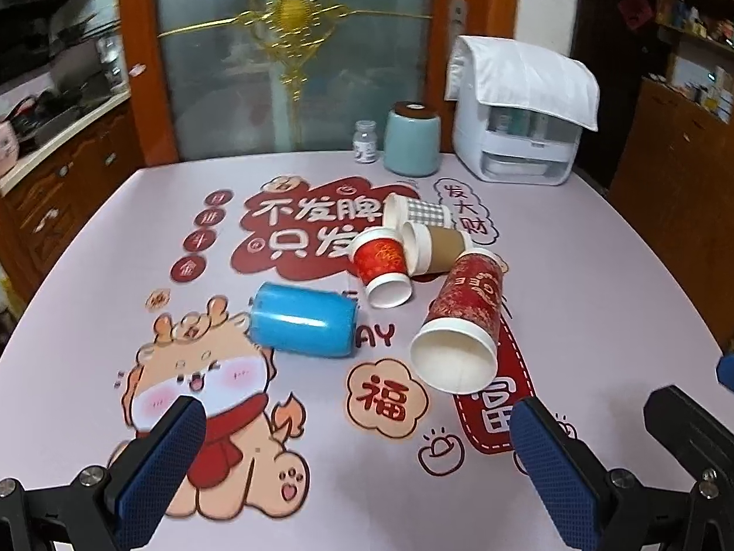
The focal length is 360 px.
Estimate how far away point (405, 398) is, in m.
0.354
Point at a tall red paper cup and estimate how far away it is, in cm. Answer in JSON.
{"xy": [451, 354], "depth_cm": 34.9}
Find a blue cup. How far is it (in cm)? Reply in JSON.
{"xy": [296, 319], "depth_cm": 35.7}
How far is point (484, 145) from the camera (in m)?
0.632
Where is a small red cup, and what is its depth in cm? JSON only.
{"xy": [377, 256], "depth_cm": 42.1}
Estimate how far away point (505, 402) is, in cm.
34.7
